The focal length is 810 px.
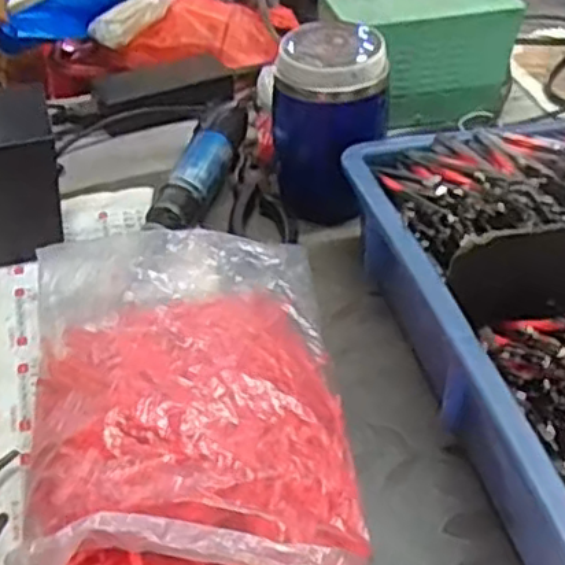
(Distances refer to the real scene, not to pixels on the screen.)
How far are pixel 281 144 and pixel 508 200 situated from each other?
0.196 metres

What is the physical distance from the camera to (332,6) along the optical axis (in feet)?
2.458

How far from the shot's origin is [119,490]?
394 mm

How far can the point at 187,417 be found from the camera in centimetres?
42.1

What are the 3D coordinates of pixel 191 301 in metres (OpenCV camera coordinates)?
(-0.057, 0.012, 0.499)

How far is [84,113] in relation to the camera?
0.759m

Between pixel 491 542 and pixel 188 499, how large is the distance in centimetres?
16.1

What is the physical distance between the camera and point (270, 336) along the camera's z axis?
49.2 cm

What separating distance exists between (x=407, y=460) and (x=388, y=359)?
0.083 meters

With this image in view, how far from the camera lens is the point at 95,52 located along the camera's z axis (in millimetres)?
892

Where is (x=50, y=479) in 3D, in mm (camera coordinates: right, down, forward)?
(-121, 102, 407)

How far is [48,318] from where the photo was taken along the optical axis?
1.764ft

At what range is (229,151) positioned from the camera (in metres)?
0.693

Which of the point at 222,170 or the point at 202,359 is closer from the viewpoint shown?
the point at 202,359

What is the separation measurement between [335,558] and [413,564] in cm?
7.8

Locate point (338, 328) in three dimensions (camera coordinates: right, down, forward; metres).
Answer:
(0.037, 0.032, 0.553)

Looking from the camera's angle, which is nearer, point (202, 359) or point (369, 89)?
point (202, 359)

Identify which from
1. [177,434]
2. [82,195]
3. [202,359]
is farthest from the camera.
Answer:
[82,195]

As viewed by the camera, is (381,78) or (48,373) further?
(381,78)

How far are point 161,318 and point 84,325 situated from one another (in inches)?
2.00

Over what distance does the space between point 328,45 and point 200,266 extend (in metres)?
0.200

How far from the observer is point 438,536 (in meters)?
0.422

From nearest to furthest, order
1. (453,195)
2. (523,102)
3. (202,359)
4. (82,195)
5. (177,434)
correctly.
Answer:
1. (177,434)
2. (202,359)
3. (453,195)
4. (82,195)
5. (523,102)
